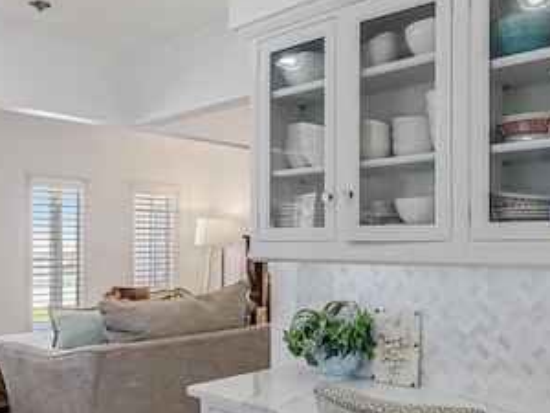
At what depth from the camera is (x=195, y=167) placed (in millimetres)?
8106

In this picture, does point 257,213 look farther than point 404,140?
Yes

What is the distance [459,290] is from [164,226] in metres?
6.01

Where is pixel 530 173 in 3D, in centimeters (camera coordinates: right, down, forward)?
(71, -9, 173)

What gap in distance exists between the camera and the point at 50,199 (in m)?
6.78

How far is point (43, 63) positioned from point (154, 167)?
11.9 feet

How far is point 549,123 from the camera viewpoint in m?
1.70

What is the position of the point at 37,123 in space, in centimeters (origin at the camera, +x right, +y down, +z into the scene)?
(-243, -83, 660)

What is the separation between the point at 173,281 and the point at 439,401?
20.0 ft

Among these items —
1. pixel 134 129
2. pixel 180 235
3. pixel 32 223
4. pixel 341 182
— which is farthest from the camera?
pixel 180 235

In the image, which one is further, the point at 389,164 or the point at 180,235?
the point at 180,235

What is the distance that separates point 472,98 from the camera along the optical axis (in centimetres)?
180

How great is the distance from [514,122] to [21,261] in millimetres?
5841

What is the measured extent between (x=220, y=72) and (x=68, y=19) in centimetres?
93

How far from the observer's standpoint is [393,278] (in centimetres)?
230

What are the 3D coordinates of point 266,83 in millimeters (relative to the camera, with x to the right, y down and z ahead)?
(-29, -463, 2430)

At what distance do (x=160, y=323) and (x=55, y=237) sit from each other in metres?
3.36

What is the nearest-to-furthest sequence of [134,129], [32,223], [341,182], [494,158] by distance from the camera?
[494,158], [341,182], [134,129], [32,223]

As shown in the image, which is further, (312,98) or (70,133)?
(70,133)

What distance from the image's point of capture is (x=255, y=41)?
250 cm

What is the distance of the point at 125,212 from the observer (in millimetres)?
7358

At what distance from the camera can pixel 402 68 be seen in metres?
2.02

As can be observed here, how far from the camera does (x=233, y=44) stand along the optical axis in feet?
12.1
